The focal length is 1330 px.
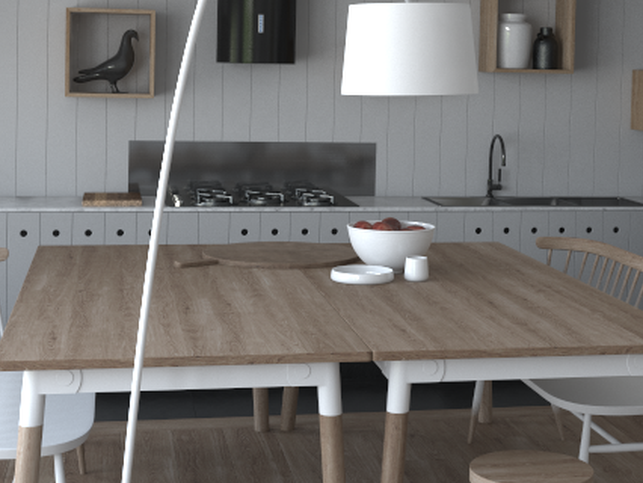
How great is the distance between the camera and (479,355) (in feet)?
11.5

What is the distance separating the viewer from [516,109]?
7490 millimetres

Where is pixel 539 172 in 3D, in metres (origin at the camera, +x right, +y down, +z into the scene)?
(1.25, -0.39, 7.56)

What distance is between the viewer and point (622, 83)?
757cm

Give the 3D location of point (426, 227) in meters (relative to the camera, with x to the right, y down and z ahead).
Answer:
(0.38, -0.05, 4.81)

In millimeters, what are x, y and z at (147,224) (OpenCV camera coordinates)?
(-858, -91, 6695)

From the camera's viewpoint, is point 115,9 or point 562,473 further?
point 115,9

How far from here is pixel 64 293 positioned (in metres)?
4.25

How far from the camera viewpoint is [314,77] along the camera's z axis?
23.9 ft

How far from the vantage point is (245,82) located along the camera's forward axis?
724cm

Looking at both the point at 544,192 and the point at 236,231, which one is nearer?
the point at 236,231

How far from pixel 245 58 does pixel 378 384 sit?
180 cm

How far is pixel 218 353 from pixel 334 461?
0.43 m

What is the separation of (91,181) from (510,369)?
159 inches

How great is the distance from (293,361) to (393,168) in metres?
4.09

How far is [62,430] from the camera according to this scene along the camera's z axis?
3.79m

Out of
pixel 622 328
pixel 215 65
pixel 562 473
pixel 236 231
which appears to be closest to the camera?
pixel 562 473

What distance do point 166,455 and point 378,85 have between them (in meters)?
1.80

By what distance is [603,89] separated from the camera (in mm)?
7553

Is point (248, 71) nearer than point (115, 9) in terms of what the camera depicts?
No

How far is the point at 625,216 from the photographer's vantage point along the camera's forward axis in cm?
708

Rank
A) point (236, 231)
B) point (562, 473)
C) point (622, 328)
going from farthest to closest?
point (236, 231) → point (622, 328) → point (562, 473)

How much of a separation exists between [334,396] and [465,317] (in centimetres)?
58
